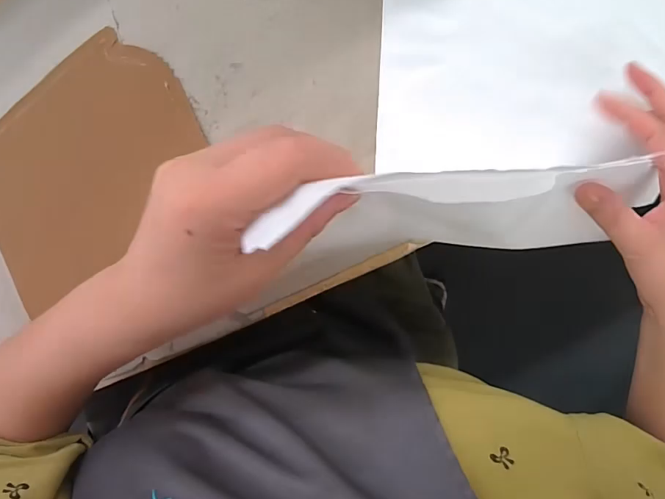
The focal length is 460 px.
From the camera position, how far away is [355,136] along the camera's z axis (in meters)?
0.277

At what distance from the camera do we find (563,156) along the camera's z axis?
0.853 feet

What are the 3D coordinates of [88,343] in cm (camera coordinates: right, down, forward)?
(-13.0, 5.1, 21.3)

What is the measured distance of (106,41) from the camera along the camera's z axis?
11.43 inches

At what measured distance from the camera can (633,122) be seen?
21.4 centimetres

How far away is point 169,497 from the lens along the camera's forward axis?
0.188 m

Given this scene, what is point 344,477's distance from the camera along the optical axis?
213 mm

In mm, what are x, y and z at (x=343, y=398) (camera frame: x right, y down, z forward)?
(5, 91, 267)

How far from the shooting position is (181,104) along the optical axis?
0.954 feet

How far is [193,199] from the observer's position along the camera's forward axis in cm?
16.7

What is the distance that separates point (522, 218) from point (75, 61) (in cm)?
33.8

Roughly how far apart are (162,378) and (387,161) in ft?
0.889

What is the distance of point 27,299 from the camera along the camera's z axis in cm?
34.0

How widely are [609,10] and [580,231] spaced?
0.531 ft

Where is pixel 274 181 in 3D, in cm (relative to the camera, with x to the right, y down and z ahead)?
(-2.3, -2.6, 17.2)

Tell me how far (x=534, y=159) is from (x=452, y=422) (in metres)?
0.171
